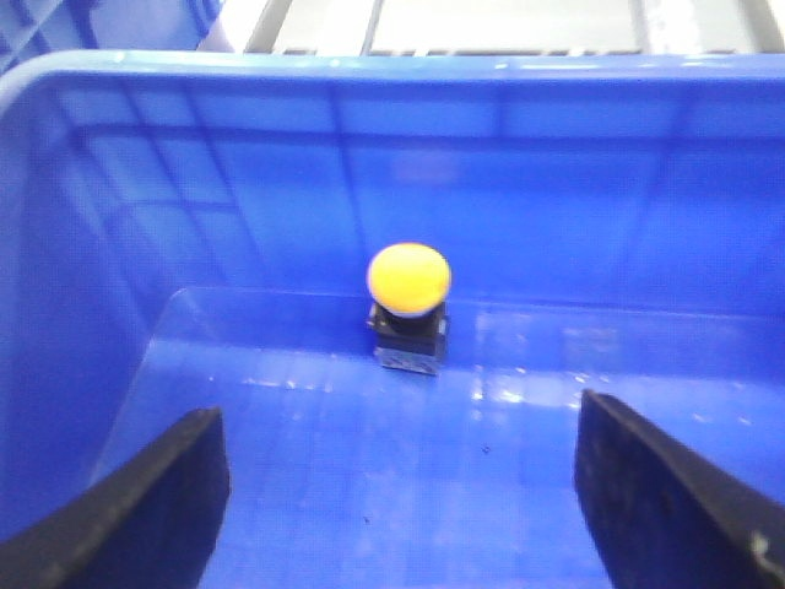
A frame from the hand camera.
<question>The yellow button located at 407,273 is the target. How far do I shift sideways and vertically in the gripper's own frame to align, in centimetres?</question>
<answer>Right: 0.5 centimetres / down: 2.6 centimetres</answer>
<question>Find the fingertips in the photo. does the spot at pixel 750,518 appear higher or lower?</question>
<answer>Lower</answer>
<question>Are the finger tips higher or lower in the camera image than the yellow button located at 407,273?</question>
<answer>Lower</answer>
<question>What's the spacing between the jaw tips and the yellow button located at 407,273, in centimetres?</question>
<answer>Around 17.1 centimetres</answer>
